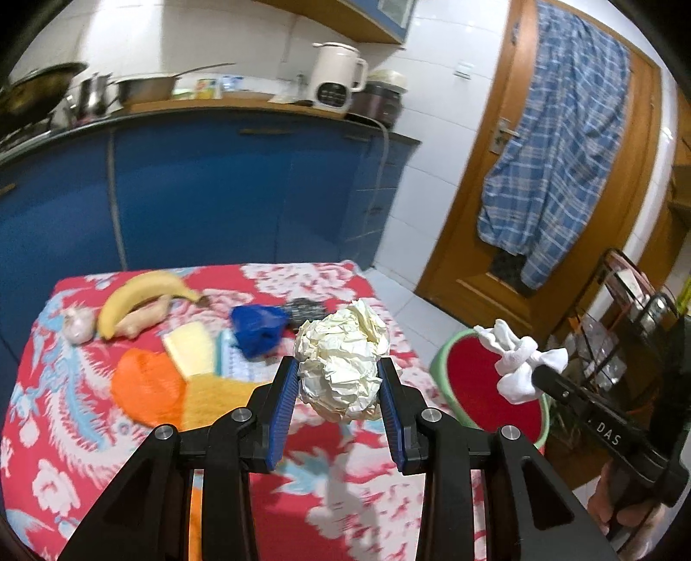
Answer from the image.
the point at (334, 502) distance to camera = 0.177 meters.
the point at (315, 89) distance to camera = 0.716 meters.
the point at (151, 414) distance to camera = 0.175 meters.
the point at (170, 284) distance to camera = 0.305 meters.
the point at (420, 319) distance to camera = 1.310 meters.
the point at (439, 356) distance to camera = 0.376 meters.
